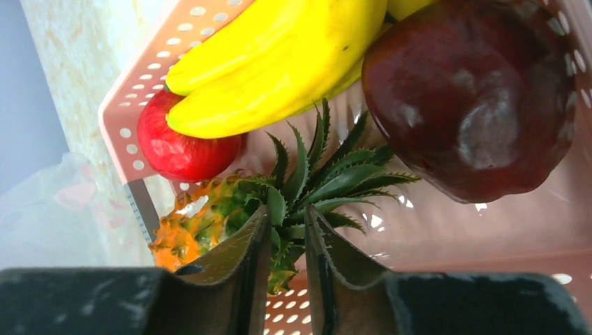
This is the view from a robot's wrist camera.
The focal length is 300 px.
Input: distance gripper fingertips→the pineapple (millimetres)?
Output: From the end effector fingertips to the pineapple it is 60 mm.
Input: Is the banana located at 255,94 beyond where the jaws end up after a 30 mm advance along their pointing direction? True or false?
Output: true
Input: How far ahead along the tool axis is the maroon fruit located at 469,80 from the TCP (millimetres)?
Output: Projected onto the approach axis, the distance from the fingertips to the maroon fruit located at 469,80 comes to 8 mm.
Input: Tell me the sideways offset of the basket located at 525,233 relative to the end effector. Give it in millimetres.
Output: In the left-right direction, the basket is displaced from the claw by 126 mm right.
